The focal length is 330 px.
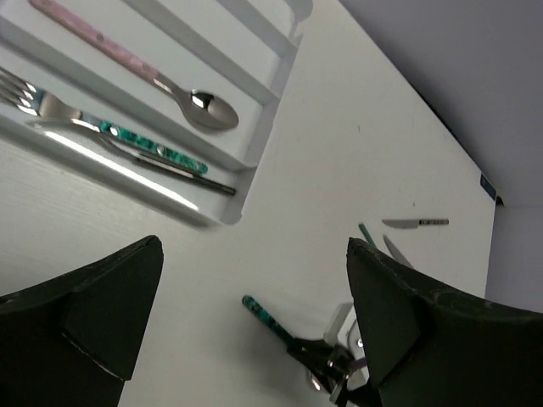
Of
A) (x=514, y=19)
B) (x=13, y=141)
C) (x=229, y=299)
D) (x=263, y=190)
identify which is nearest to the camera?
(x=13, y=141)

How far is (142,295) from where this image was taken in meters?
0.126

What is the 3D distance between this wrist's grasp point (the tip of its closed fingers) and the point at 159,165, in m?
0.223

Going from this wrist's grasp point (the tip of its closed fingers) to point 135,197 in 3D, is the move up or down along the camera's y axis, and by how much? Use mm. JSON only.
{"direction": "up", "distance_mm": 26}

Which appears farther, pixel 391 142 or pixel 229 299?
pixel 391 142

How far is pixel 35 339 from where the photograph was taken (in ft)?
0.225

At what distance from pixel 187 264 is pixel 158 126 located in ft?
0.489

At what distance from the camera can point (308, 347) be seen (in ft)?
1.334

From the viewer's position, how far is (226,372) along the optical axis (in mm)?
386

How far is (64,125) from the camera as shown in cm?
29.5

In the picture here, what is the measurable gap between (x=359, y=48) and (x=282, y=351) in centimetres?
49.3

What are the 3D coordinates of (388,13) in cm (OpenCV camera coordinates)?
(20.2, -31.7, 54.1)

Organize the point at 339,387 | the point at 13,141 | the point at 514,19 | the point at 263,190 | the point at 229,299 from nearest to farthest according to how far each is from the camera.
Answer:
the point at 13,141 < the point at 339,387 < the point at 229,299 < the point at 263,190 < the point at 514,19

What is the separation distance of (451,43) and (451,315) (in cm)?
64.0

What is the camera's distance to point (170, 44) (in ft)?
1.171

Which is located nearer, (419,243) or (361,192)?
(361,192)

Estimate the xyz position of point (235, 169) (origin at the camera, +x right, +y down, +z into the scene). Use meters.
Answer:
(-0.034, -0.044, 0.388)

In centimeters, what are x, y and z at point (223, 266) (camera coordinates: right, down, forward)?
(-4.9, 7.0, 38.9)

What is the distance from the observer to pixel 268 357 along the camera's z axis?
0.423m

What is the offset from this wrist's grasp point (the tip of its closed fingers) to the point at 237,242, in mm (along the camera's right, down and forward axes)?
(-27, 26, 254)

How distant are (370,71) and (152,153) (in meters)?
0.423

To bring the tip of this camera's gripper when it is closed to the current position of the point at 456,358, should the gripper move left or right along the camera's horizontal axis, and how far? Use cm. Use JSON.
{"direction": "right", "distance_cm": 4.2}

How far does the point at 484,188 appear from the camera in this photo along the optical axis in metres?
0.853

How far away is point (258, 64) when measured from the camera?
42.6 cm

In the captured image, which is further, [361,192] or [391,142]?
[391,142]

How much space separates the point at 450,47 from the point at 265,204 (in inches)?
17.23

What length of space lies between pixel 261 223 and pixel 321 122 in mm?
187
